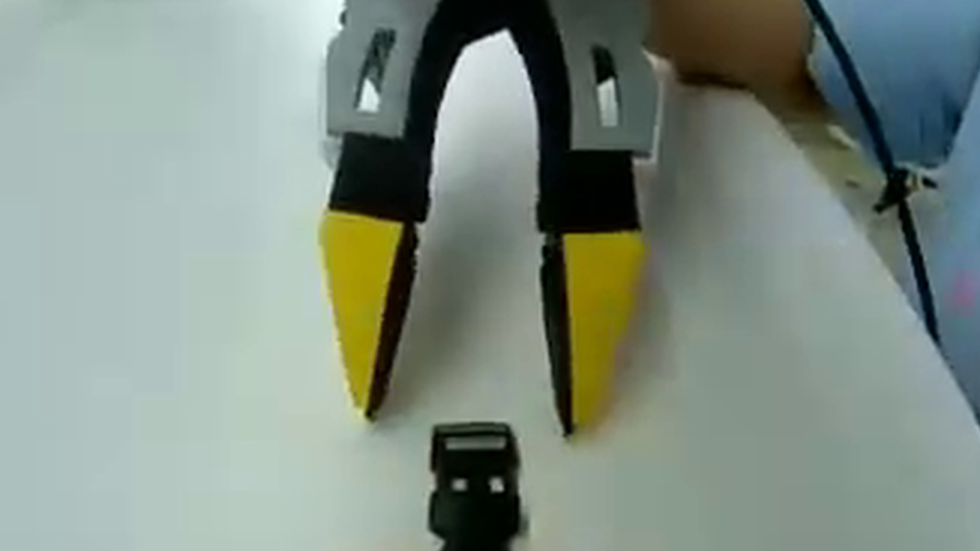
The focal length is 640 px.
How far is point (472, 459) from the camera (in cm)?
14.5
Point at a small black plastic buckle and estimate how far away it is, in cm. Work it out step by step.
Pixel: (472, 456)
Edges: (429, 519), (522, 522)
Size in pixels = sqrt((522 - 429)^2 + (522 - 519)^2) = 93 px
Physical size ≈ 2.1 cm
Distance from the camera = focal length * physical size / size in pixels = 640 * 2.1 / 93 = 14.5 cm
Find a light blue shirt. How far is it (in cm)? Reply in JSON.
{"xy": [951, 37], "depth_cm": 23.3}
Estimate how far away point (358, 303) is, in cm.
15.4
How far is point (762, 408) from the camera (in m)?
0.167
